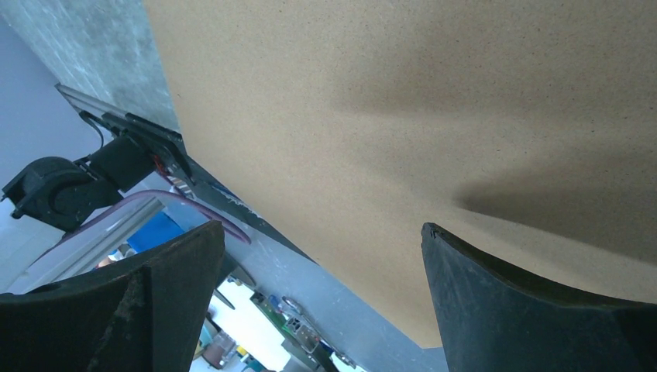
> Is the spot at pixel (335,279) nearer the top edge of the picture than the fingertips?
No
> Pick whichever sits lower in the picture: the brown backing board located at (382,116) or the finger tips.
The finger tips
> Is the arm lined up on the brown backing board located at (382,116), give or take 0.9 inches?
No
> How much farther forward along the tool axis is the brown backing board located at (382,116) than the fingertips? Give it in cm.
Approximately 3.7 centimeters
